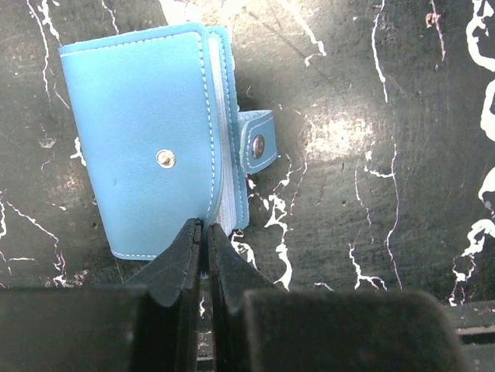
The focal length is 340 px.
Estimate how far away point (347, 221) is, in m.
0.187
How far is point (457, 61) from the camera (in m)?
0.155
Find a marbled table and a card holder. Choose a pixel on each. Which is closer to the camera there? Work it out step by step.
Marbled table: at (391, 194), depth ≈ 18.0 cm
Card holder: at (154, 140), depth ≈ 14.3 cm
Comparison: 14.3 < 18.0
Closer to the camera: card holder
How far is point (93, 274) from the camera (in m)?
0.209
